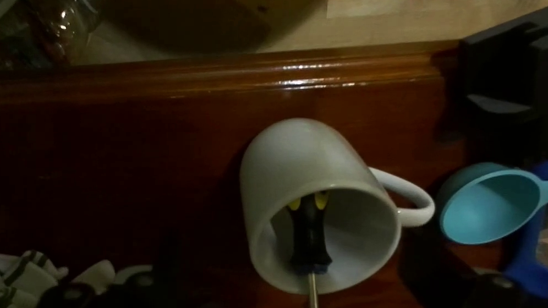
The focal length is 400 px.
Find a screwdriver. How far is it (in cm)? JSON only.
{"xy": [308, 236], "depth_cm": 23.9}
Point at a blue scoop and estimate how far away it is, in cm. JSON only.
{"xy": [486, 212], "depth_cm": 32.4}
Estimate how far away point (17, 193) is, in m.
0.305
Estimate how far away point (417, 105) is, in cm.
28.3
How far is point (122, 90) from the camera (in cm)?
26.9
